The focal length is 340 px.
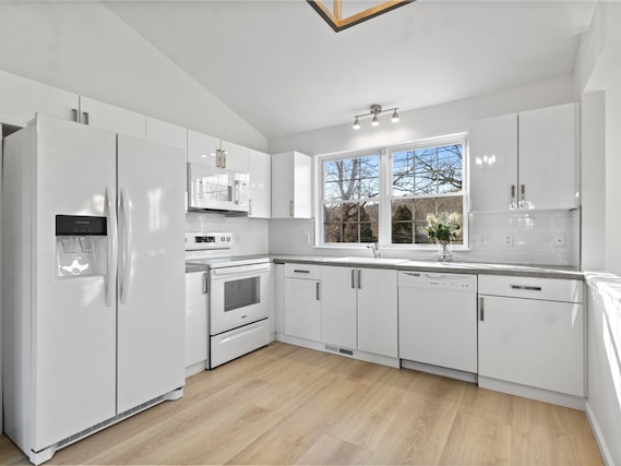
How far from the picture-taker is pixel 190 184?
3.01 meters

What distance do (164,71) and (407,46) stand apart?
2.20 metres

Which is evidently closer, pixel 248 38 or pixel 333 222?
pixel 248 38

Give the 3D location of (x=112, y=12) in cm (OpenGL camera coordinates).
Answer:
(-163, 183, -288)

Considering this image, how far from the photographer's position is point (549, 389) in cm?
228

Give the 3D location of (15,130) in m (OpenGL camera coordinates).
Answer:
(-1.85, 0.64, -2.19)

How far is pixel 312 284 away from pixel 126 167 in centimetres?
192

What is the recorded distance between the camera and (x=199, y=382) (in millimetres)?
2691

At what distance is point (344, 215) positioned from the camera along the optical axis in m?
4.05

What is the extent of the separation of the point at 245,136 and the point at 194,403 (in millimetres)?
2904

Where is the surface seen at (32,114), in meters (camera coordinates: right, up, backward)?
(-1.72, 0.74, -2.16)

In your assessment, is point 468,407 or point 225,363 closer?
point 468,407

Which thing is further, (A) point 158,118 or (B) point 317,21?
(A) point 158,118

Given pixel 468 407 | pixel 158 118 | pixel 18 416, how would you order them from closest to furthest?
pixel 18 416 → pixel 468 407 → pixel 158 118

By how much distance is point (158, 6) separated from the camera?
8.98 feet

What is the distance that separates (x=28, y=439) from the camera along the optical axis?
1778 millimetres

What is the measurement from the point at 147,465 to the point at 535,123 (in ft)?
10.8

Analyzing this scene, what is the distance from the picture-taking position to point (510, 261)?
9.62 ft

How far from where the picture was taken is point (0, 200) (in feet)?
6.65

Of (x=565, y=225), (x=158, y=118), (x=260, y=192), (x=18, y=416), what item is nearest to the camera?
(x=18, y=416)

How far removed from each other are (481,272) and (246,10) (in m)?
2.64

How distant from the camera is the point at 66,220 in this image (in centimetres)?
185

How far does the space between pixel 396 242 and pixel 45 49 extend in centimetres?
338
